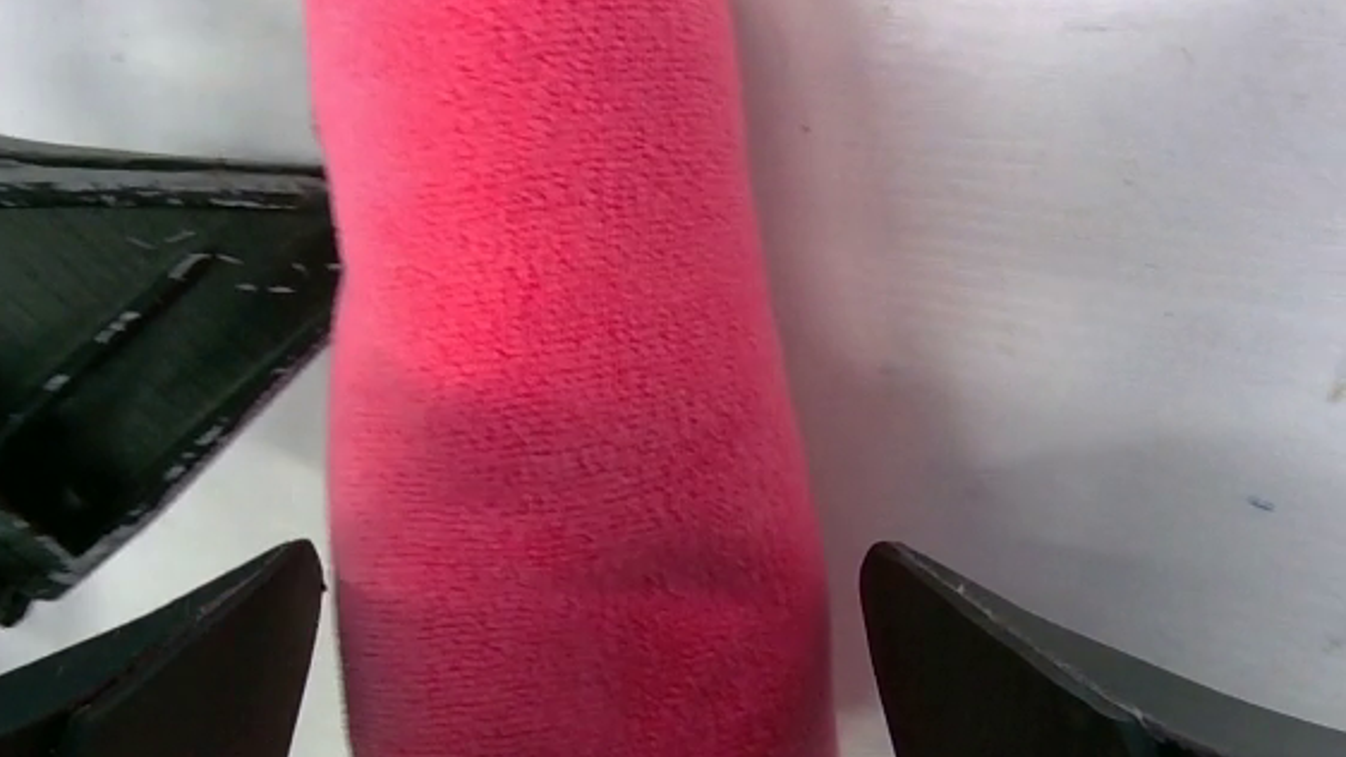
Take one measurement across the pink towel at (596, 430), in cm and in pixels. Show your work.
Real span ≈ 6.3 cm
Edge pixels: (328, 448), (792, 418)
Apparent span = √((792 - 328)² + (448 - 418)²) = 465 px
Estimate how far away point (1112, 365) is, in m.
0.13
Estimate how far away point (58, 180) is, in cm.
13.9
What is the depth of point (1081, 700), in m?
0.09
